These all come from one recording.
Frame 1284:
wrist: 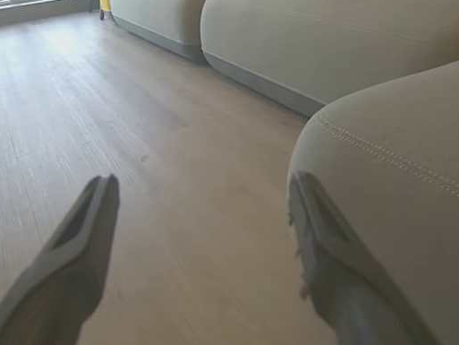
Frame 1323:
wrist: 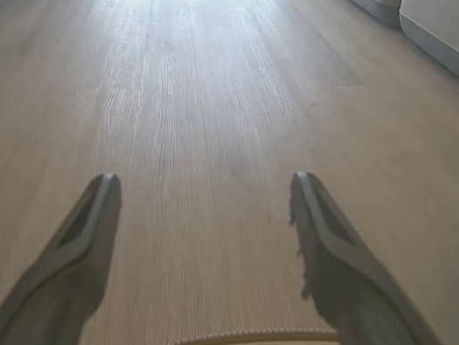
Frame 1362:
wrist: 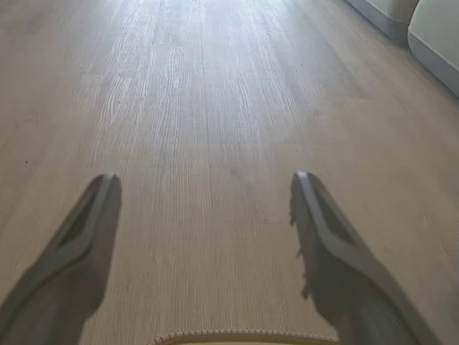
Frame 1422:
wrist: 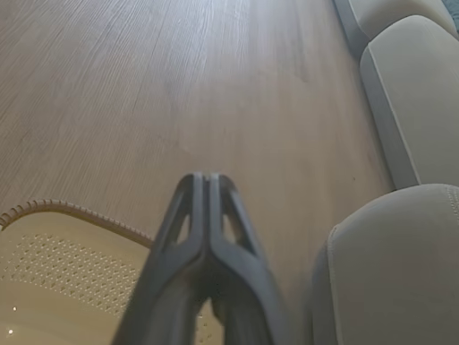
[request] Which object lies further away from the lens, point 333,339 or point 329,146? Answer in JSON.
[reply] {"result": "point 329,146"}
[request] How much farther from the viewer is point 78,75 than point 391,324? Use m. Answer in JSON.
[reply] {"result_m": 0.170}
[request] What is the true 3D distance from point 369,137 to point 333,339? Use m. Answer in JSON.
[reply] {"result_m": 0.910}
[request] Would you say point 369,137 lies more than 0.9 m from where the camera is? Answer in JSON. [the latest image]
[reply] {"result": true}
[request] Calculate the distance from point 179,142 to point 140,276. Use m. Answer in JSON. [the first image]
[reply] {"result_m": 0.536}
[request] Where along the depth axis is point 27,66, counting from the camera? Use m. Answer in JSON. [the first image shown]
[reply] {"result_m": 2.059}
